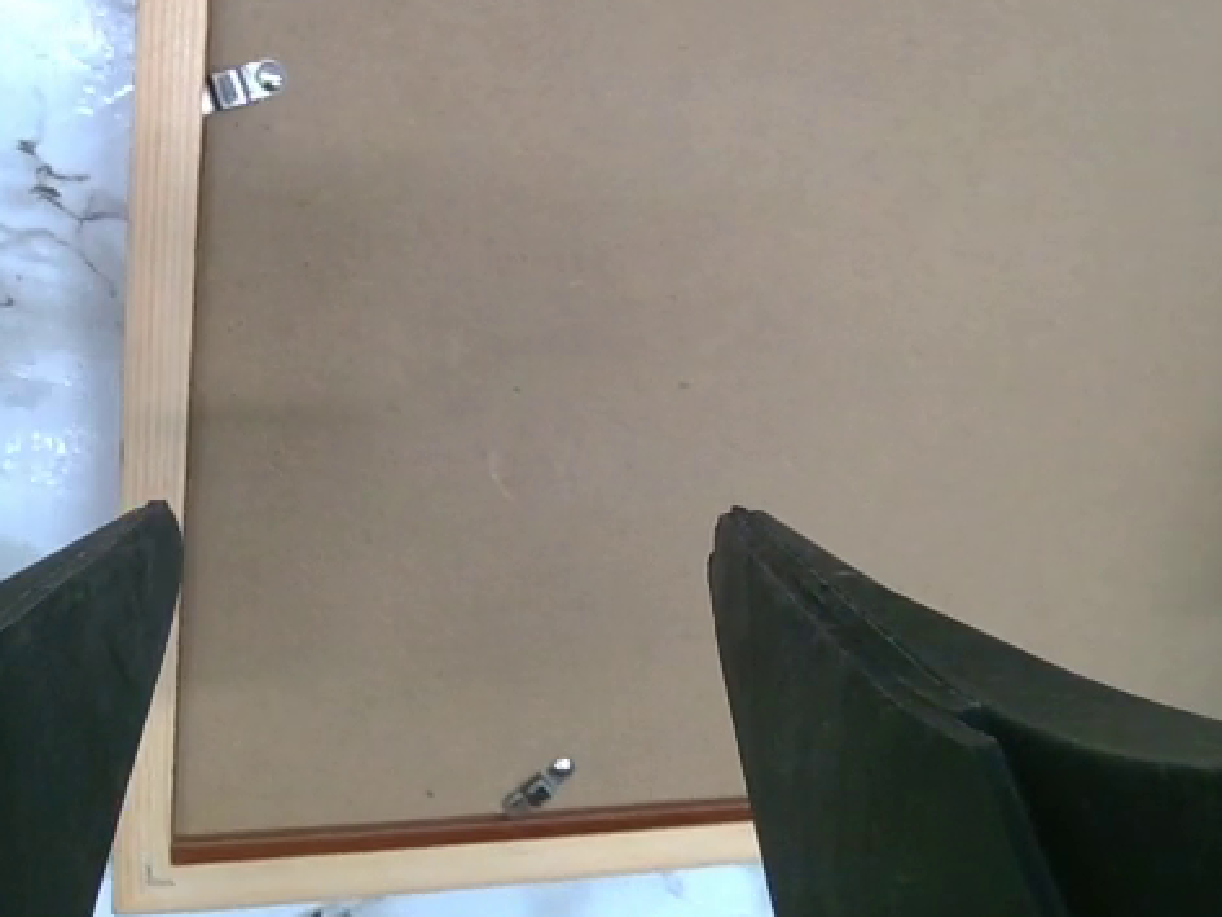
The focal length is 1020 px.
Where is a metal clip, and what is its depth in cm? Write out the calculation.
Location: (231, 86)
Endpoints: (204, 94), (284, 74)
Size in the image = sqrt((284 - 204)^2 + (94 - 74)^2) = 82 px
Real size ≈ 1.9 cm
Depth = focal length * real size / size in the image = 1020 * 1.9 / 82 = 23.6 cm
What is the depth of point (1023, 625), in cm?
33.0
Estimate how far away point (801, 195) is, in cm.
27.3
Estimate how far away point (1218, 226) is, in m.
0.310
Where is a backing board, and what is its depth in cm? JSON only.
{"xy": [816, 151], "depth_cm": 27.1}
